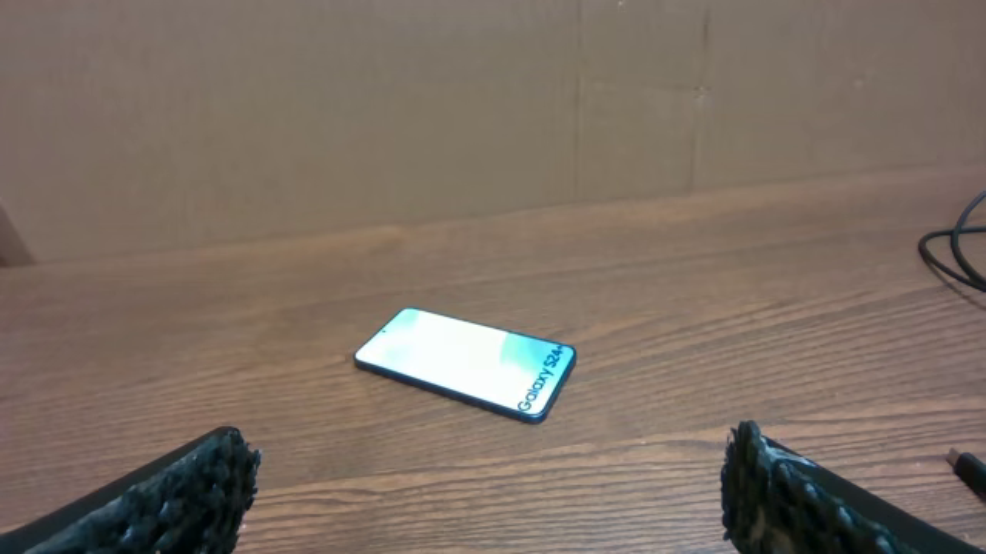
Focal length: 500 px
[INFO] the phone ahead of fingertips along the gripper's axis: 22.2cm
